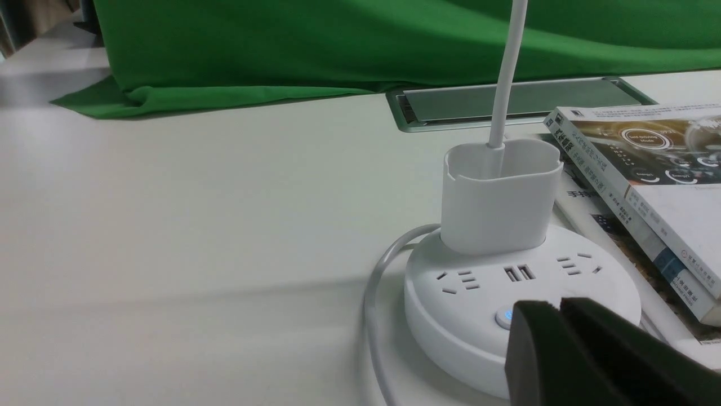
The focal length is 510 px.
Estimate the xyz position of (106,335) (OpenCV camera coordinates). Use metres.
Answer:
(-0.159, 0.078, 0.317)

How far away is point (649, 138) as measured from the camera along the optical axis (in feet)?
1.325

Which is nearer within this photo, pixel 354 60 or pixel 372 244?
pixel 372 244

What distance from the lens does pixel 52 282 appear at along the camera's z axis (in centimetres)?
35.9

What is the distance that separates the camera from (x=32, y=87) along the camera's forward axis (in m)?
0.681

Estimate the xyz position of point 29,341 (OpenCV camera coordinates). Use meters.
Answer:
(-0.206, 0.082, 0.315)

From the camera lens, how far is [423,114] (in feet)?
1.813

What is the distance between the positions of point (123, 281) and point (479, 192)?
0.250 meters

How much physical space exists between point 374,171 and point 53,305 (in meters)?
0.268

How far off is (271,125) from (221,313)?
0.906 ft

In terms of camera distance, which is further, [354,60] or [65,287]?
[354,60]

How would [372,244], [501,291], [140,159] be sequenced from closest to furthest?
[501,291], [372,244], [140,159]

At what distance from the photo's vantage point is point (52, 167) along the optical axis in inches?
19.61

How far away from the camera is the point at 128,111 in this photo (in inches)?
23.22

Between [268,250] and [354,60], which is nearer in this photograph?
[268,250]

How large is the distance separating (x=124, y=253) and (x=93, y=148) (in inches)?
7.84

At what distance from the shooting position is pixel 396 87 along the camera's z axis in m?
0.619

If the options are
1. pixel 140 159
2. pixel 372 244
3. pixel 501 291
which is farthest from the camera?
pixel 140 159

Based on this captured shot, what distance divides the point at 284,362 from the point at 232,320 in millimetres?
51

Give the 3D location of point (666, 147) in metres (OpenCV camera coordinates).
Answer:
(0.231, -0.047, 0.390)

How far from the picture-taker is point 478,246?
1.016 feet

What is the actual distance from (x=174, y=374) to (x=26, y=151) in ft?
1.221

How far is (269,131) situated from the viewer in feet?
1.780
